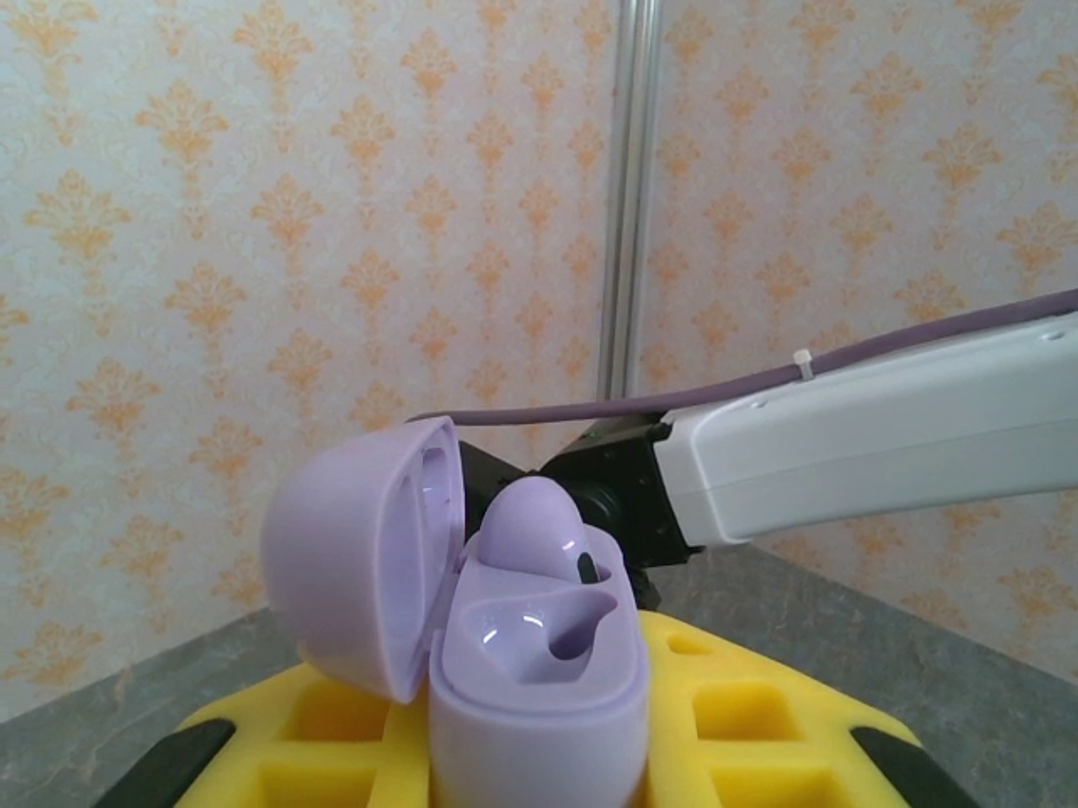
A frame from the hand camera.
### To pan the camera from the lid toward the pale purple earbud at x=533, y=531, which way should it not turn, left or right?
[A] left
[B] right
A

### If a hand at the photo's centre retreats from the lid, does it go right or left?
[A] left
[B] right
B

